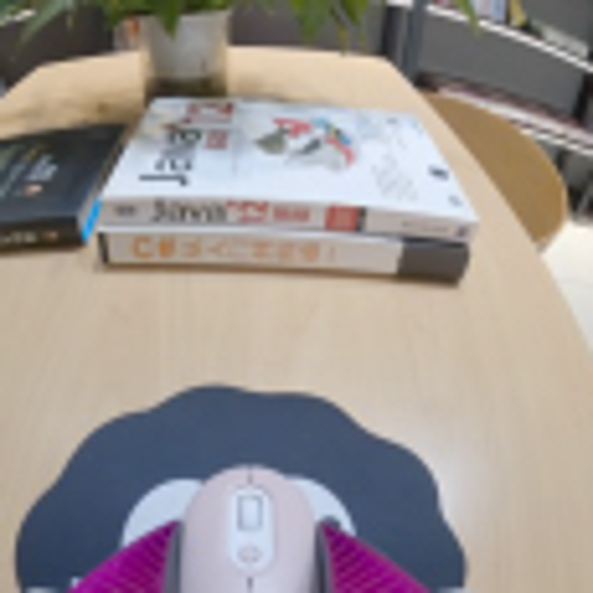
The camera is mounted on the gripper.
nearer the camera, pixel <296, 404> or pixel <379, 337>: pixel <296, 404>
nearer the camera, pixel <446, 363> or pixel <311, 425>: pixel <311, 425>
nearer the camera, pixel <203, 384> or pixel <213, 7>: pixel <203, 384>
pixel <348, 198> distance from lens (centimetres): 30.2
